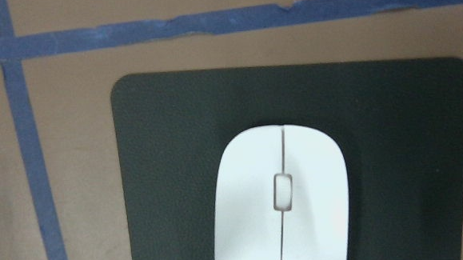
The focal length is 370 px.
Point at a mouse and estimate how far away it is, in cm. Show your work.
Position in the image: (281, 194)
Edge pixels: (214, 239), (347, 239)
Span in the image = 347 - 214 = 133 px
True span ~ 6.0 cm
Distance from the camera = focal length * true span / span in the image = 370 * 6.0 / 133 = 16.7 cm
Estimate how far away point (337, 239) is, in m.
0.168
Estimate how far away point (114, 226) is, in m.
0.185
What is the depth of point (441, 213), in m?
0.184
